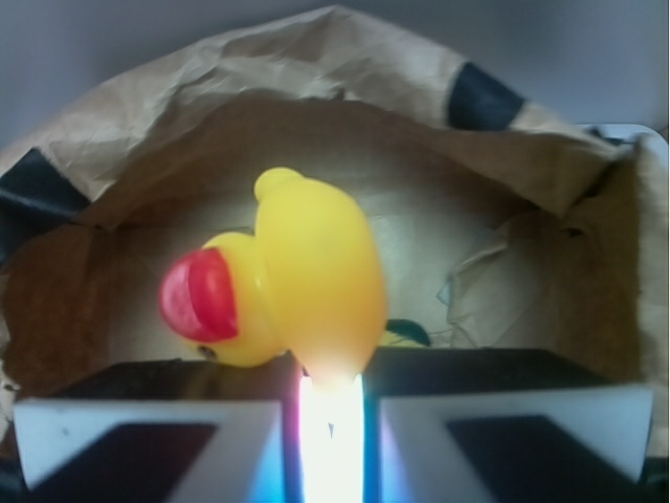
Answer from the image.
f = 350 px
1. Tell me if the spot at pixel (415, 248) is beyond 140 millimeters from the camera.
Yes.
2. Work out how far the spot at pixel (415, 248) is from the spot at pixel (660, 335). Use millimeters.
118 millimeters.
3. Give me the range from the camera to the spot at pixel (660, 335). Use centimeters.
7.2 centimeters.
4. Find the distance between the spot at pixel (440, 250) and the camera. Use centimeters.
18.3 centimeters.
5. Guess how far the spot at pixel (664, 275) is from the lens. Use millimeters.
69 millimeters.
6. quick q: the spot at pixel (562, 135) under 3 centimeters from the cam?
No.
